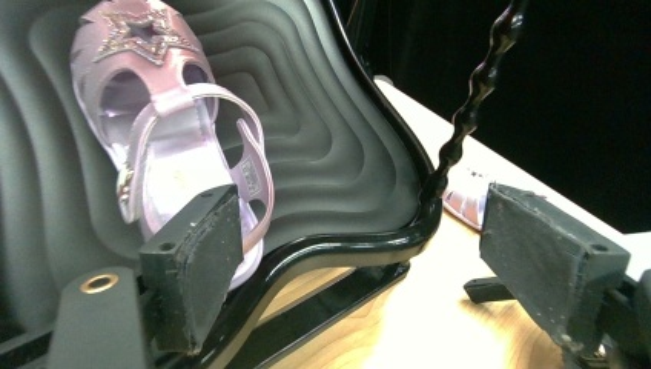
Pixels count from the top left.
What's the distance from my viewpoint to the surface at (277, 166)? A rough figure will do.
0.23 meters.
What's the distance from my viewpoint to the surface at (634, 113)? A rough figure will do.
0.78 meters.
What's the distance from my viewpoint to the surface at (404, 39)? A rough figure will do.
1.20 meters.
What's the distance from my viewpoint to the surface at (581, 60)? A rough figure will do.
0.82 meters.
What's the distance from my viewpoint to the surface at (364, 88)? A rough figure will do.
0.27 meters.
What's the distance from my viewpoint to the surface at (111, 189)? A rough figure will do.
0.18 meters.
